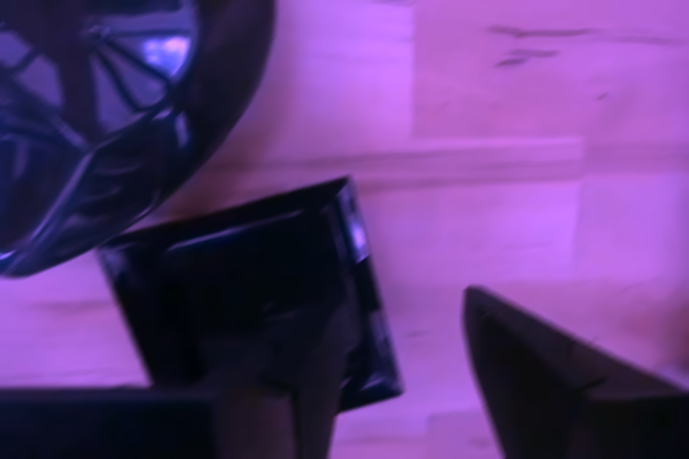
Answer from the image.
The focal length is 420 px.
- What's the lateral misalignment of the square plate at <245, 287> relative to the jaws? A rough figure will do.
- It's 4 cm to the left.
